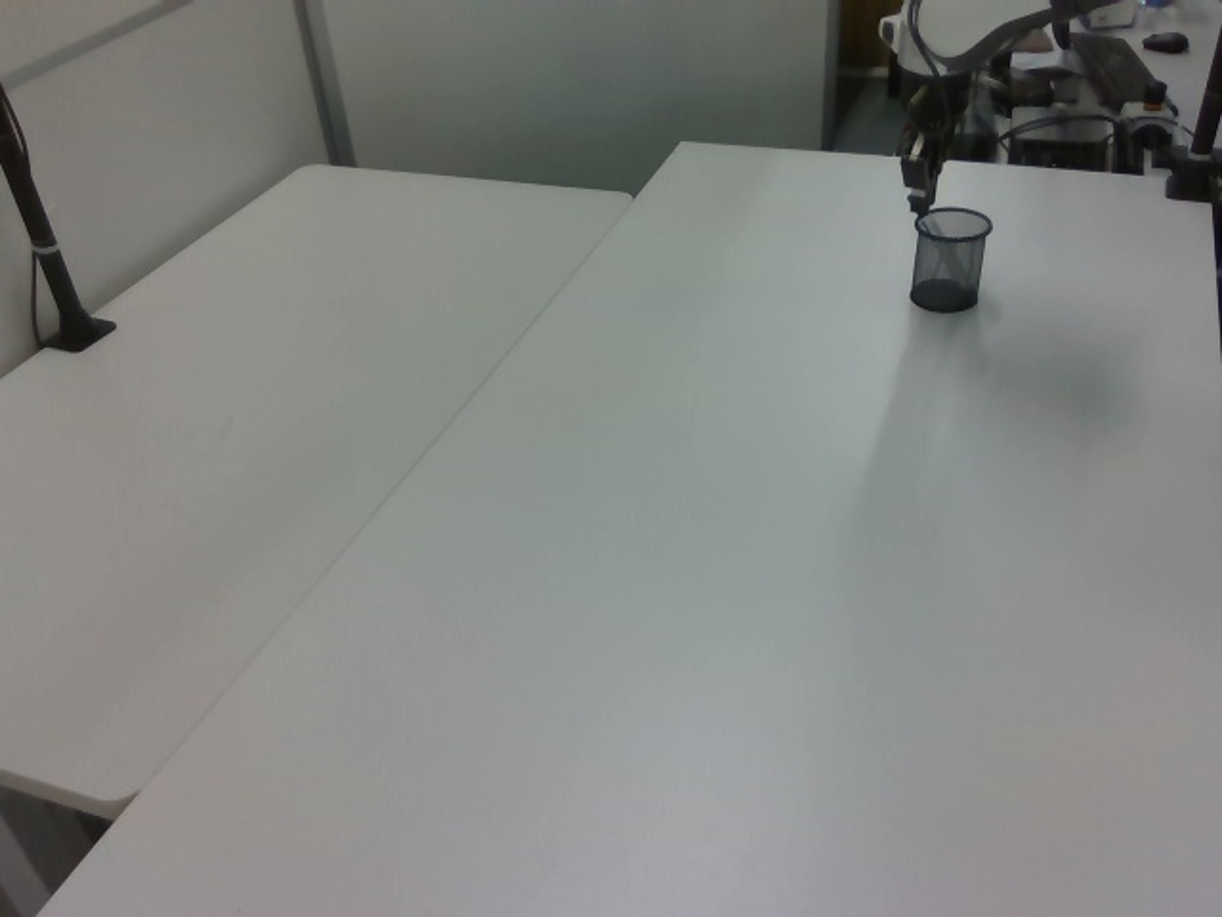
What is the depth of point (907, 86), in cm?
128.6
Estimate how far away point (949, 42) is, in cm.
110.5
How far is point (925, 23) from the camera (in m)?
1.114
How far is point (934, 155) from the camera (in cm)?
133.2
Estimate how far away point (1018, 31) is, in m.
1.067
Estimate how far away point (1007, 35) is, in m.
1.075
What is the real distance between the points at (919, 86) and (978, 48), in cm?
17.7
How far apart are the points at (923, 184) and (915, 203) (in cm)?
4.9
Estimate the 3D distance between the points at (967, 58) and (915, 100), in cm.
17.4
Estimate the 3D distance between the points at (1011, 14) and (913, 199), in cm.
33.4
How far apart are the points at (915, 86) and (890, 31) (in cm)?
7.5
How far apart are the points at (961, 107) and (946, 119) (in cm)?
2.1
